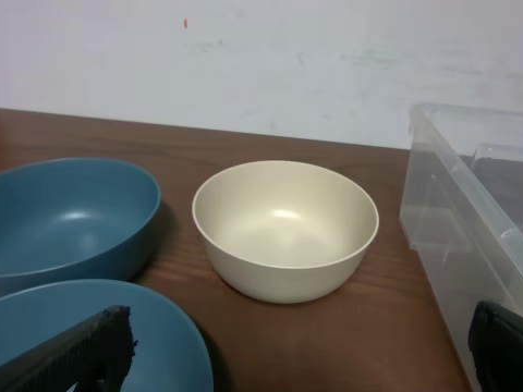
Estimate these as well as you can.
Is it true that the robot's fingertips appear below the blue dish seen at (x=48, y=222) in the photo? Yes.
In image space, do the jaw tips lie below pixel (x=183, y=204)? Yes.
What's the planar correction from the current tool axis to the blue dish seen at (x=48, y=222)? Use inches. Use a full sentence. In the gripper's own frame, pointing the fingers straight at the blue dish seen at (x=48, y=222) calls for a shift of 9.9 inches to the left and 4.3 inches down.
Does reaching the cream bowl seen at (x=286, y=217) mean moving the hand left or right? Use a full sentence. Relative to the gripper, the cream bowl seen at (x=286, y=217) is on the left.
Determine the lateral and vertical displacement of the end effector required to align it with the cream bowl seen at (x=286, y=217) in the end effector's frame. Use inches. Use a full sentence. Aligning the claw with the cream bowl seen at (x=286, y=217) in the gripper's frame takes 0.4 inches to the left and 4.9 inches down.
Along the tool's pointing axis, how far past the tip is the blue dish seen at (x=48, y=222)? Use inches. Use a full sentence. In the gripper's forward direction, the gap from the tips to the blue dish seen at (x=48, y=222) measures 9.4 inches.
